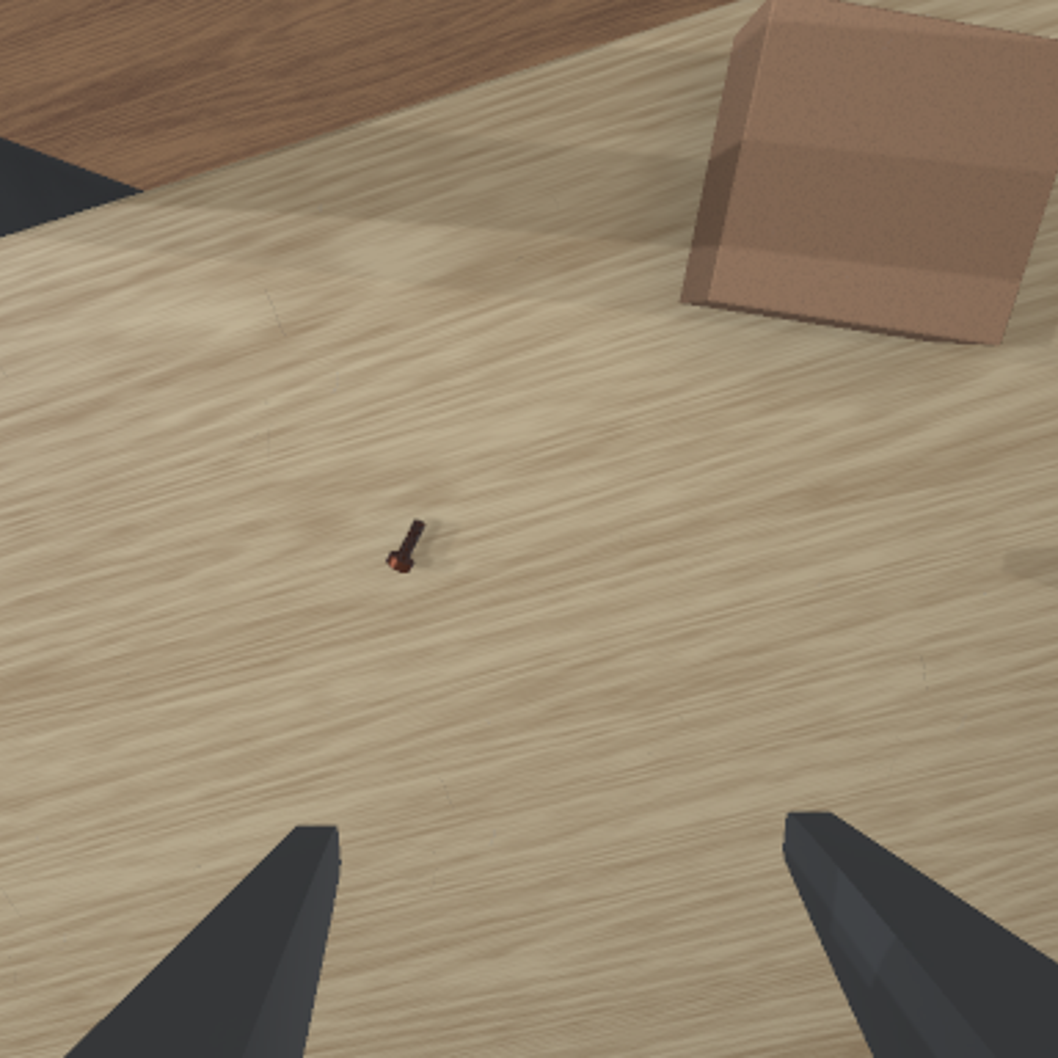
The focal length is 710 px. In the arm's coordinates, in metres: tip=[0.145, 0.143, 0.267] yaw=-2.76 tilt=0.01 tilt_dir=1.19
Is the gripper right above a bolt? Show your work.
Bolt: at (406, 549)
Where the gripper would land: (514, 497)
Offset right in the image ≈ -0.046 m
Offset up in the image ≈ -0.020 m
Image right, in the arm's axes = (cos(yaw), sin(yaw)) = (cos(-2.76), sin(-2.76)) = (-0.928, -0.372)
Image up, in the arm's axes = (-sin(yaw), cos(yaw)) = (0.372, -0.928)
Move = offset right * image right + offset up * image up = -0.046 * (-0.928, -0.372) + (-0.020) * (0.372, -0.928) = (0.035, 0.036) m
New position = tip + move = (0.145, 0.143) + (0.035, 0.036) = (0.180, 0.179) m
Distance to move = sqrt(0.035^2 + 0.036^2) = 0.050 m
Lined up (within 0.02 m)? 0.050 >= 0.02, so no
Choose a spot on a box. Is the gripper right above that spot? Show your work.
Box: at (883, 169)
Where the gripper would land: (514, 497)
Offset right in the image ≈ 0.121 m
Offset up in the image ≈ 0.119 m
Image right, in the arm's axes = (cos(yaw), sin(yaw)) = (cos(-2.76), sin(-2.76)) = (-0.928, -0.372)
Image up, in the arm's axes = (-sin(yaw), cos(yaw)) = (0.372, -0.928)
Move = offset right * image right + offset up * image up = 0.121 * (-0.928, -0.372) + 0.119 * (0.372, -0.928) = (-0.068, -0.155) m
New position = tip + move = (0.145, 0.143) + (-0.068, -0.155) = (0.077, -0.012) m
Distance to move = sqrt((-0.068)^2 + (-0.155)^2) = 0.169 m
Lined up (within 0.02 m)? 0.169 >= 0.02, so no
